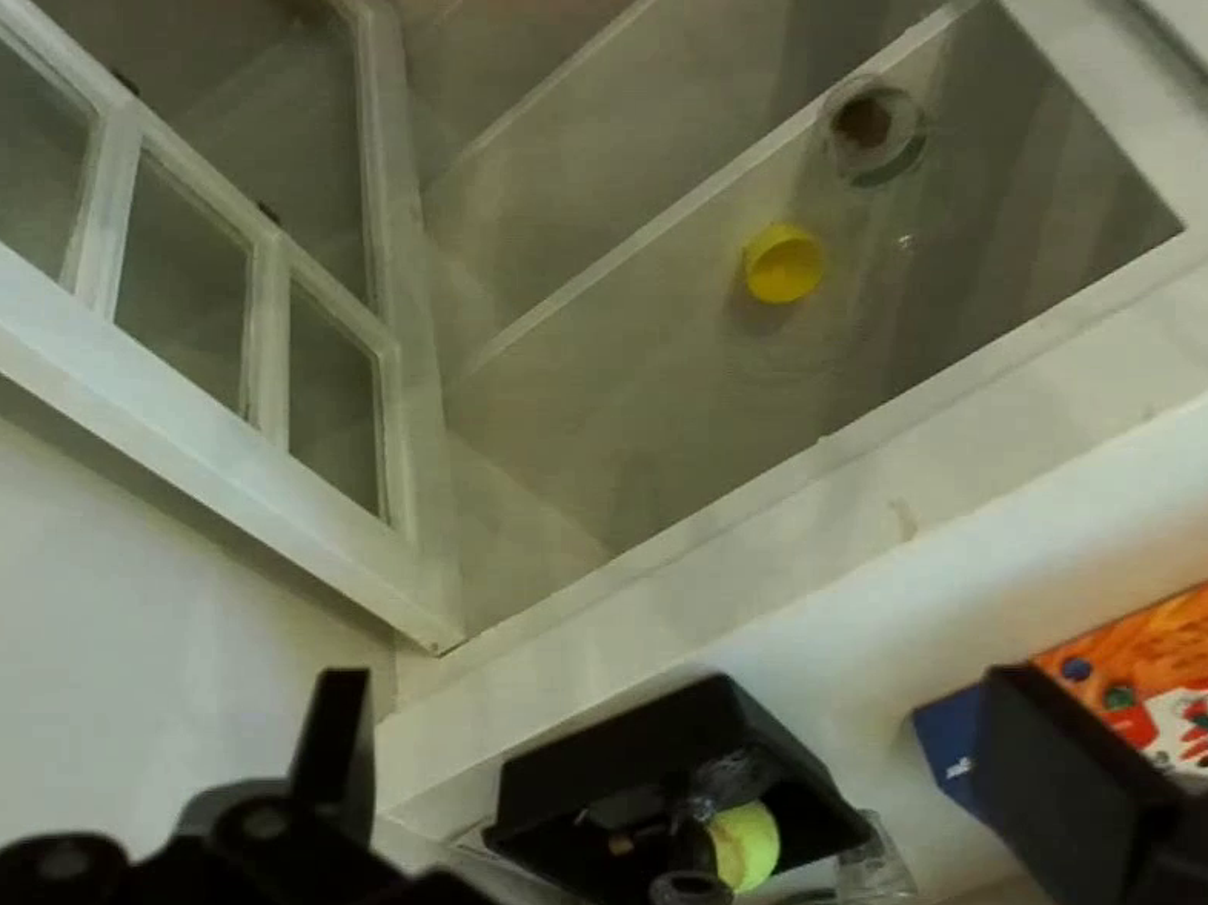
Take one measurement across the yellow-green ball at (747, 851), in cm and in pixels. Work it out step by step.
Physical size ≈ 5.0 cm
Edges: (736, 805), (756, 889)
Apparent size = sqrt((756 - 736)^2 + (889 - 805)^2) = 86 px
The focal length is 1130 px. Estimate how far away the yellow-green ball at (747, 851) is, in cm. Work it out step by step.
Distance = focal length * physical size / apparent size = 1130 * 5.0 / 86 = 65.7 cm
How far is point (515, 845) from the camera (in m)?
0.681
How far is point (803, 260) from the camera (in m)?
0.837
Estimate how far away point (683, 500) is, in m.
1.042
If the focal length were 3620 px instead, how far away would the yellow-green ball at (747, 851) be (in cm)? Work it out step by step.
Distance = focal length * physical size / apparent size = 3620 * 5.0 / 86 = 210.5 cm
